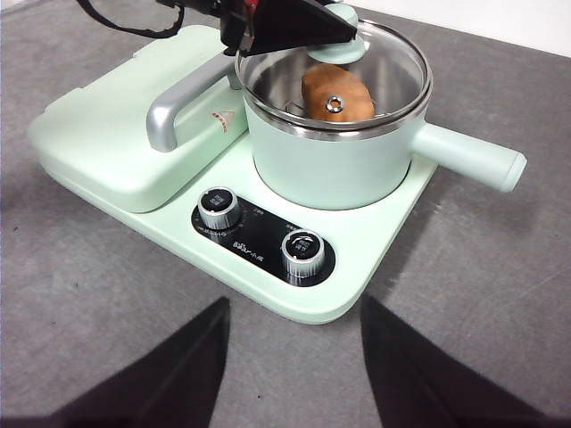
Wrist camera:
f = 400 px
1. Move the end effector until it points at the orange-brown potato at pixel (337,91) — how far in each direction, sideways and vertical? Use mm.
right by 36, up by 46
2. What is the lateral distance, with direction, from the gripper tips to the steamer at pixel (329,165)? Use mm.
right by 28
3. What's the along-axis gap between the gripper tips and the orange-brown potato at pixel (337,91)? Use mm. Just the number.
235
4. Robot, how far forward along the gripper's pointing direction is the steamer at pixel (329,165) from your fingertips? Use mm. Just the number.
199
